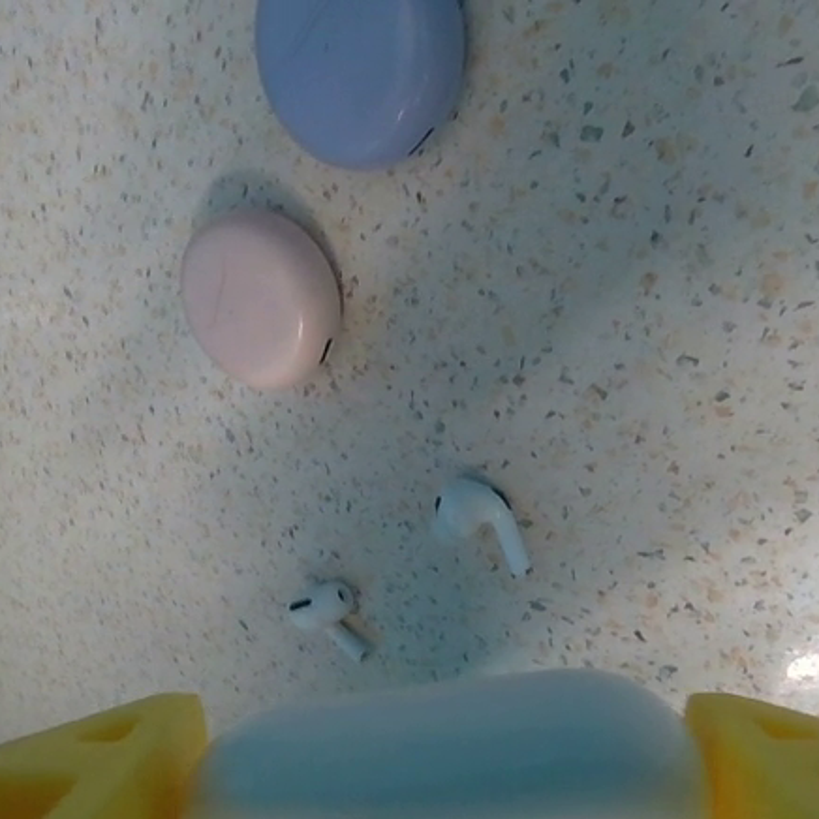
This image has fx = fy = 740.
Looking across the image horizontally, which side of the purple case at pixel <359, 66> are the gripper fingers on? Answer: right
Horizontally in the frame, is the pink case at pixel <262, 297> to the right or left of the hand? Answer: left
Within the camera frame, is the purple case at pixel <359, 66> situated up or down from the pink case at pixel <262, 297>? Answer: up
